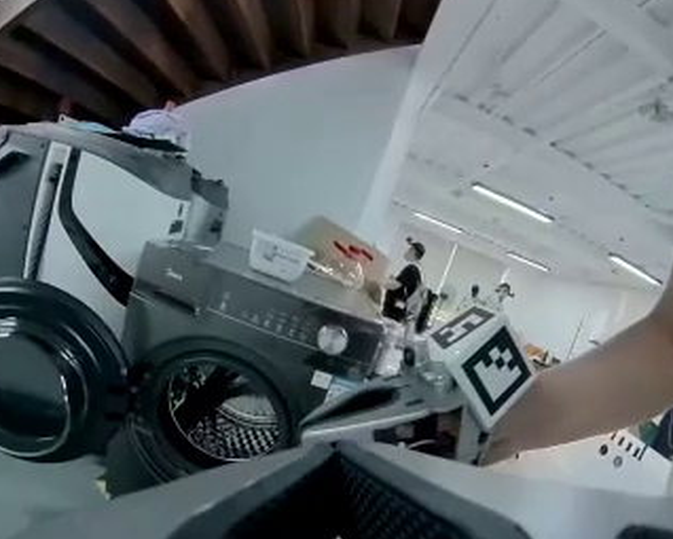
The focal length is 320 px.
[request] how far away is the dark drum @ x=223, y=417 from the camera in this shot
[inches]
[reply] Around 43.6 in.
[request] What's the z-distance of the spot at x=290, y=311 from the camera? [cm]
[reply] Around 67.1 cm.
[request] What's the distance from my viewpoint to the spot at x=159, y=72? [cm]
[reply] Around 159.7 cm.
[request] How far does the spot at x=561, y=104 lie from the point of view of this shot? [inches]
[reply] Around 79.4 in.
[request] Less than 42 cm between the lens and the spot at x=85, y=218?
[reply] Nope.
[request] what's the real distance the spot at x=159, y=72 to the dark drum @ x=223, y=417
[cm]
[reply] Around 192.4 cm.
